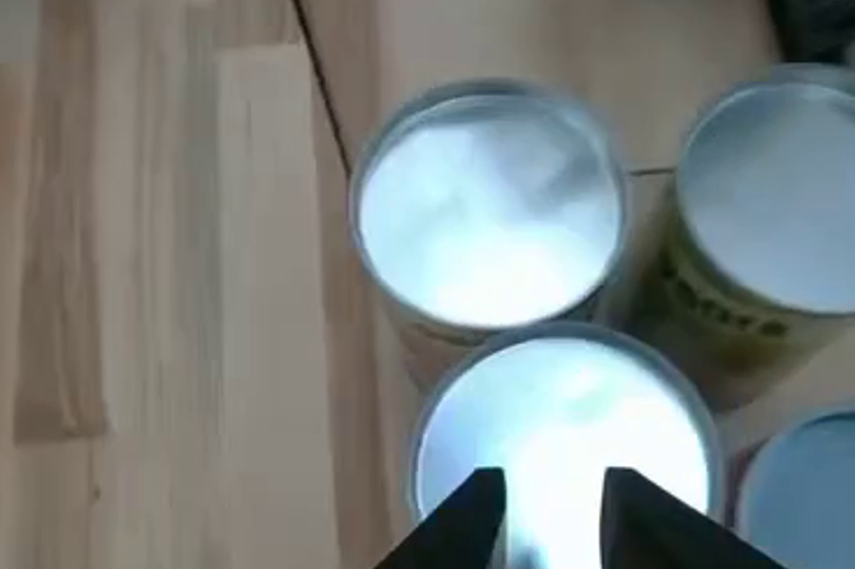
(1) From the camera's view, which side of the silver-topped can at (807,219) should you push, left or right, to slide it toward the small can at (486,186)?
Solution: Right.
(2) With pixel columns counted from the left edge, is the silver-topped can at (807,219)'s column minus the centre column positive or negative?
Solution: Positive.
